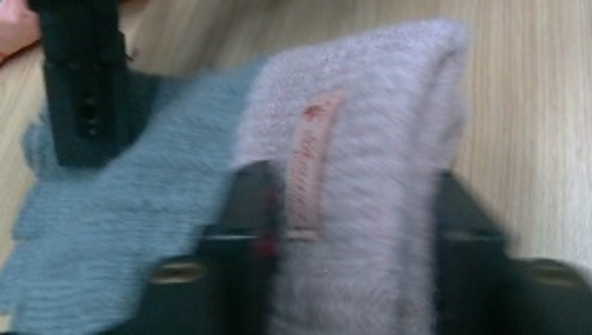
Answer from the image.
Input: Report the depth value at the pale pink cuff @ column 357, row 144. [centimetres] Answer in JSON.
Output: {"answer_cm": 9.1}
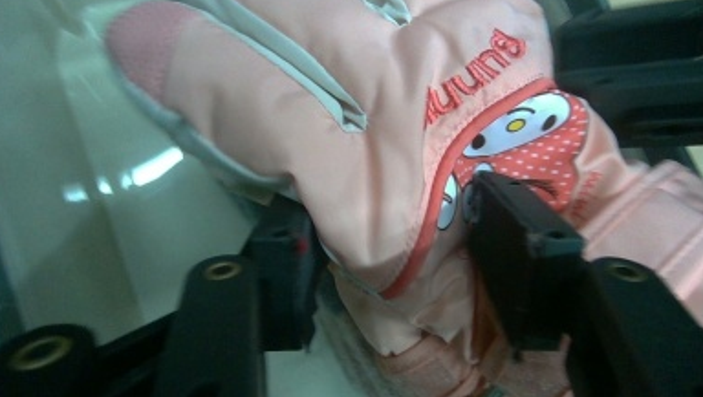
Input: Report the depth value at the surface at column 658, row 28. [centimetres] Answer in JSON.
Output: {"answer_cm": 12.1}
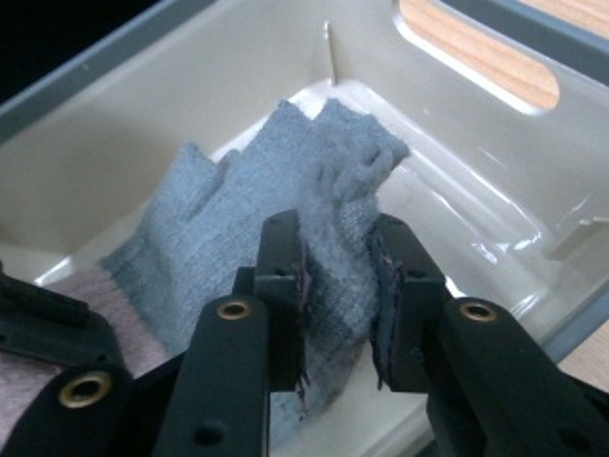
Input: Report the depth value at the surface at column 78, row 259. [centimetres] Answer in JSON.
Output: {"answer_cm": 22.8}
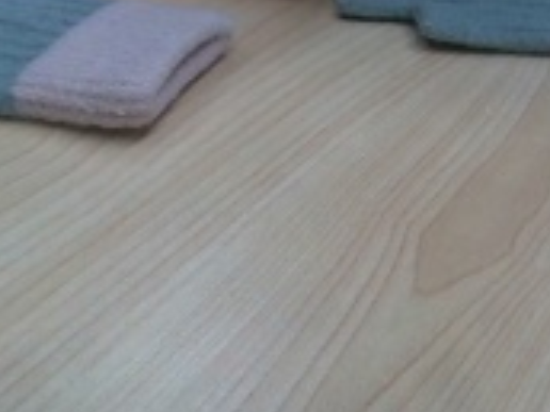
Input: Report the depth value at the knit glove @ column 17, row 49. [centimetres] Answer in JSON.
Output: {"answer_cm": 24.9}
